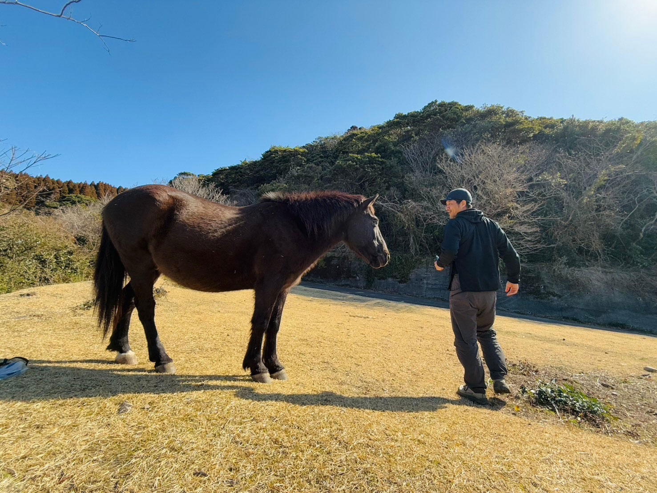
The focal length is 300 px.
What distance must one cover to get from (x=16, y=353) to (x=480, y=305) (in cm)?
475

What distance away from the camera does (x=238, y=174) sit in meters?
34.4

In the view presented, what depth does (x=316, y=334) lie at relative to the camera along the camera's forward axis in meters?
5.21

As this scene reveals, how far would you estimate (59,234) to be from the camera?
9898 mm

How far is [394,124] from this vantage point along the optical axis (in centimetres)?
2686

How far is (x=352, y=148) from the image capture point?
89.6ft

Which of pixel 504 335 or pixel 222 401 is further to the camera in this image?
pixel 504 335

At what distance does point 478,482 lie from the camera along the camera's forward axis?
1518 mm

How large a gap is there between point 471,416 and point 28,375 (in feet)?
11.8

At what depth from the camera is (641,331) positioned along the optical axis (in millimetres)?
12156

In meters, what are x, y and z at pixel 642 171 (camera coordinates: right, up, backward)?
(18.06, 4.34, -17.05)

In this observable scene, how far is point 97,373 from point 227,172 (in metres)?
35.6

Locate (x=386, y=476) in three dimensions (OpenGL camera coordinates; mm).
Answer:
(288, -1136, -1463)

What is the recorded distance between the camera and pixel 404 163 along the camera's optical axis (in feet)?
76.7

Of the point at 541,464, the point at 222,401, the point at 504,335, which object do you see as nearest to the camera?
the point at 541,464

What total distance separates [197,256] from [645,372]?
6.79 m

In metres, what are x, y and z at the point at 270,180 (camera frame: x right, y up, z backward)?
(-6.33, 7.17, -32.19)

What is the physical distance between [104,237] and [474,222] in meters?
4.15

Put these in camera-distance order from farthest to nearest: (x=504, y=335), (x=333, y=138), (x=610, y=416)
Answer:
(x=333, y=138) > (x=504, y=335) > (x=610, y=416)

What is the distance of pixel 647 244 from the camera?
15.4 m

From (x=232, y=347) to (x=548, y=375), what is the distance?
430cm

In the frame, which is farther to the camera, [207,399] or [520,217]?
[520,217]

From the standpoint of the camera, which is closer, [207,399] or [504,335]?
[207,399]
